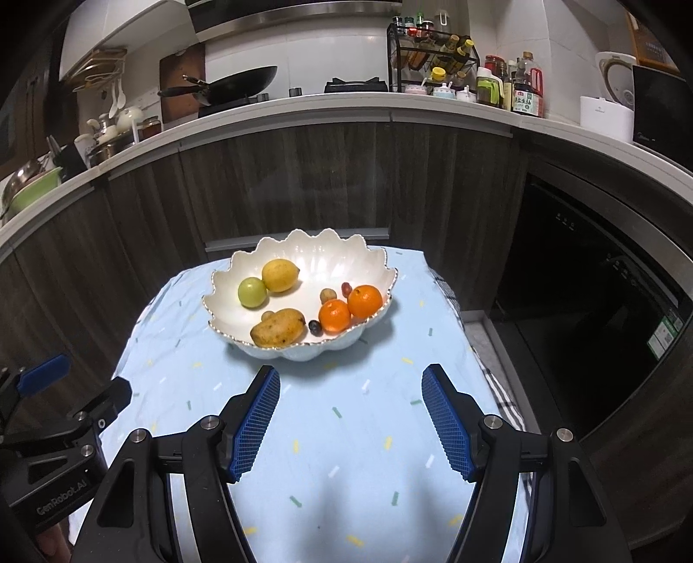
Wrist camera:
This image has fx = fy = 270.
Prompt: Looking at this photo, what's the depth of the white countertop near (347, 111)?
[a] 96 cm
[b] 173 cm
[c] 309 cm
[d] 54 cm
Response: [d]

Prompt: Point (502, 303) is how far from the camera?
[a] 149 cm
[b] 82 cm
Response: [b]

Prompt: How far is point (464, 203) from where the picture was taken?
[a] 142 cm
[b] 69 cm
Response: [b]

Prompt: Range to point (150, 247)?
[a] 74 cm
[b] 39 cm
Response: [a]

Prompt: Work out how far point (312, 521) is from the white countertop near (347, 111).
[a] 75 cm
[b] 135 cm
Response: [a]

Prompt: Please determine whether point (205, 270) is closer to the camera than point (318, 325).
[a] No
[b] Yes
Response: [a]

